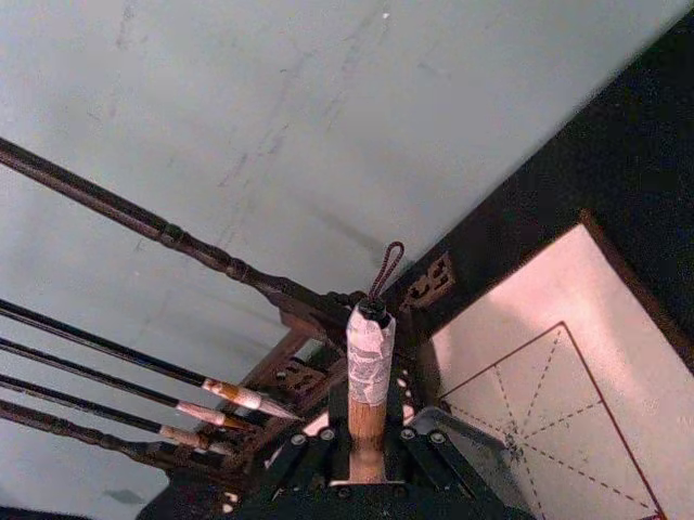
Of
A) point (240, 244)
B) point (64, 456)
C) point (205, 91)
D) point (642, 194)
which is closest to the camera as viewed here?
point (642, 194)

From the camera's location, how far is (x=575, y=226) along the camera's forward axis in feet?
0.862

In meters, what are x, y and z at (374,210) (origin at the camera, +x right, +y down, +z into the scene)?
(0.026, -0.044, 0.377)

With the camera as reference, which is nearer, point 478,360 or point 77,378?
point 478,360

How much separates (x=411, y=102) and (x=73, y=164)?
27.0 centimetres

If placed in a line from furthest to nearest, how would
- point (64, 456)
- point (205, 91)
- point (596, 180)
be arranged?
point (64, 456) → point (205, 91) → point (596, 180)

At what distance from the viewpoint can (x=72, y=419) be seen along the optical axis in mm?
604

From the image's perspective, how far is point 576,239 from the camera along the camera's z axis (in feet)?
0.847

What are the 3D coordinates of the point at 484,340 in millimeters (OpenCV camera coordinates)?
(93, 54, 286)

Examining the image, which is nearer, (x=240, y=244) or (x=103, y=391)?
(x=240, y=244)

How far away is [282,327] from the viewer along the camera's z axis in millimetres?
481

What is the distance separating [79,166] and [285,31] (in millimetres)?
199

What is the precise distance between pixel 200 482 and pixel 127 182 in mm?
284

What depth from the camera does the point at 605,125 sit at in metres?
0.287

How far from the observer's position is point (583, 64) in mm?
298

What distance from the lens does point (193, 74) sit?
29.6cm

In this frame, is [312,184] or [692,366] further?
[312,184]

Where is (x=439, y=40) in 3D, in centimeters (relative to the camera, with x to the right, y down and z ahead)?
(6.4, -14.8, 28.6)

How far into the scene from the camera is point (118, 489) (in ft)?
2.529

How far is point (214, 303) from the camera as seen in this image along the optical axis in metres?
0.452

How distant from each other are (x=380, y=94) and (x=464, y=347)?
0.191 meters

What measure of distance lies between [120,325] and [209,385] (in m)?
0.227

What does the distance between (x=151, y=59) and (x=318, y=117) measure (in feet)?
0.394
